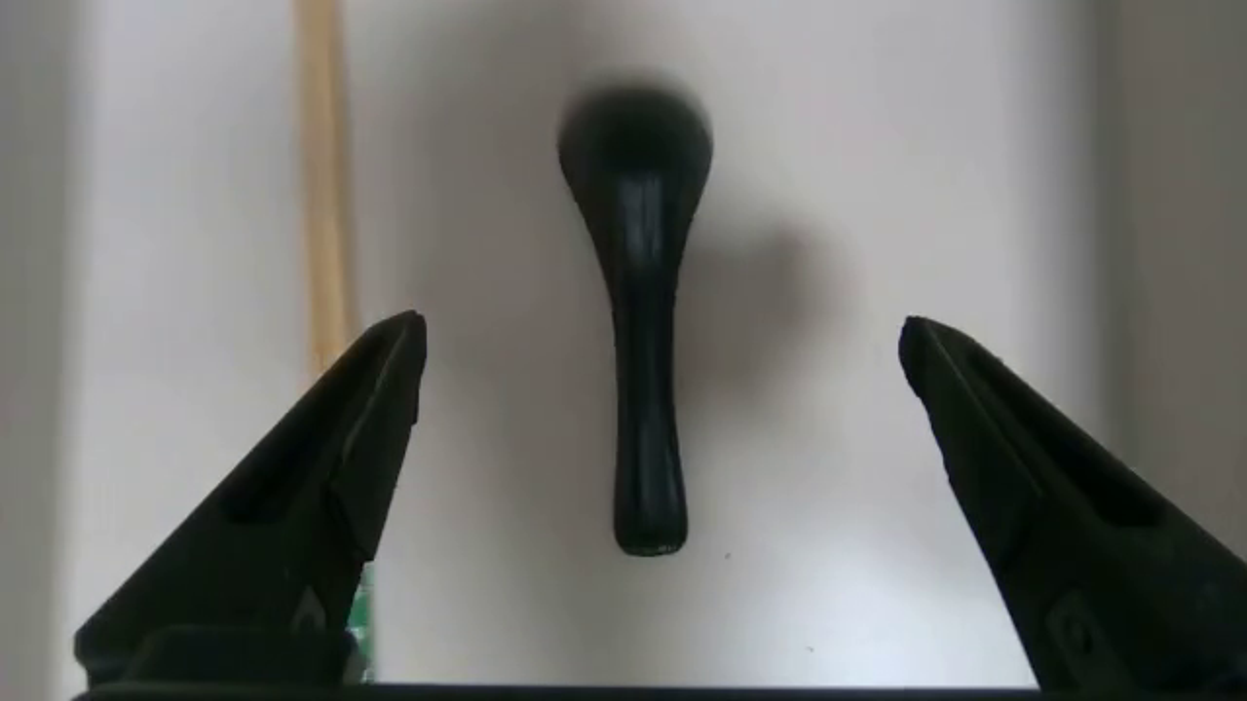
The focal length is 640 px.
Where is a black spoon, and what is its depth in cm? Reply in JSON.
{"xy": [643, 450], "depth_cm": 19.1}
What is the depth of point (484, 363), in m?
0.203
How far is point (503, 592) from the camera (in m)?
0.196
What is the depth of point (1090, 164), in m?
0.195
